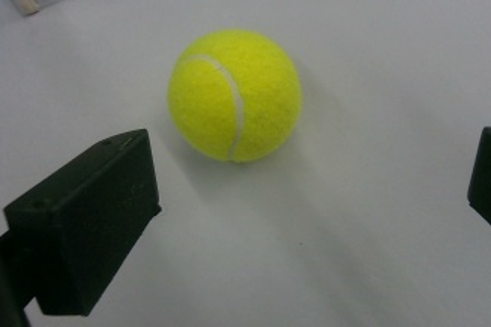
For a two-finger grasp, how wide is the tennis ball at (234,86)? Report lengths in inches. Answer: About 2.4 in.
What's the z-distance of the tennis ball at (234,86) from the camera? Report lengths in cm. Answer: About 13.8 cm.
